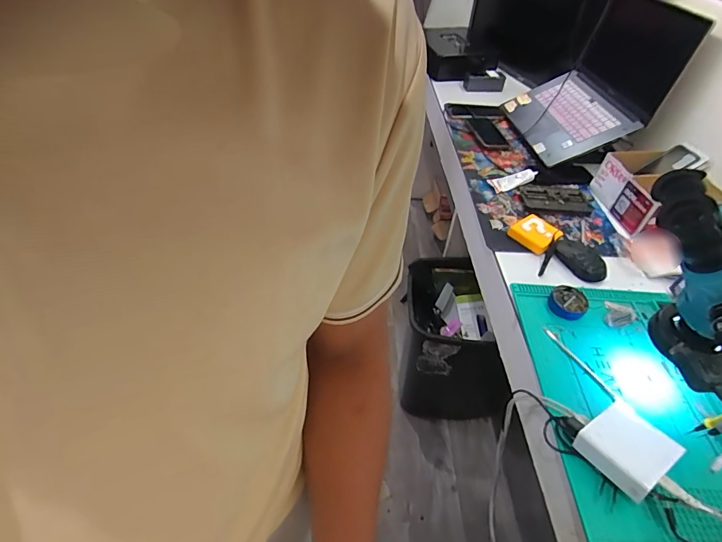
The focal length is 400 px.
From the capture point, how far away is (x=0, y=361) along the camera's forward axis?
0.414 feet

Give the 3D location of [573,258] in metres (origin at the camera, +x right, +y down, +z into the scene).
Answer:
(0.389, -0.023, 0.729)

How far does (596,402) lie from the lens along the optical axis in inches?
22.35

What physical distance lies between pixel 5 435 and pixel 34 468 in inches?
0.80

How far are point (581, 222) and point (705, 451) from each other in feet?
1.49

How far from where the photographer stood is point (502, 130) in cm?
107.7

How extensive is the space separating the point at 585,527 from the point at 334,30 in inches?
22.04

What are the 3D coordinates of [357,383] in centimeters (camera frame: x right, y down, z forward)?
(-0.3, 10.0, 35.3)

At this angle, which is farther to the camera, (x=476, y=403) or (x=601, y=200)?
(x=476, y=403)

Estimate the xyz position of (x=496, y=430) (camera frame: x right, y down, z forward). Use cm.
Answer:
(44.2, 51.7, 129.8)

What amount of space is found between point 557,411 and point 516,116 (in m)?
0.82

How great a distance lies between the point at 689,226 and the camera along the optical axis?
383 millimetres

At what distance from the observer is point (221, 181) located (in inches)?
6.05

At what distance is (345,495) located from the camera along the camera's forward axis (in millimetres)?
347

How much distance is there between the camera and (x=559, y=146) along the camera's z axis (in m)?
0.94

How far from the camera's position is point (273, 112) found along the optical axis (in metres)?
0.16

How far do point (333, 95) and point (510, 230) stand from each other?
27.31 inches

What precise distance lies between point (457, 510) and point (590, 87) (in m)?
1.17

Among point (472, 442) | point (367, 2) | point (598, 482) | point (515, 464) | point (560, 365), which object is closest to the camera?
point (367, 2)

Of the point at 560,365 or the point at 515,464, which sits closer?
the point at 560,365

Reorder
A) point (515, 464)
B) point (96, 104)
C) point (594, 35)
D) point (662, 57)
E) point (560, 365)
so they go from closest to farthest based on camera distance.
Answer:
point (96, 104)
point (560, 365)
point (662, 57)
point (594, 35)
point (515, 464)

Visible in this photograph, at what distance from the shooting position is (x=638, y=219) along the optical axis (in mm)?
779

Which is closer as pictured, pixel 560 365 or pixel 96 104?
pixel 96 104
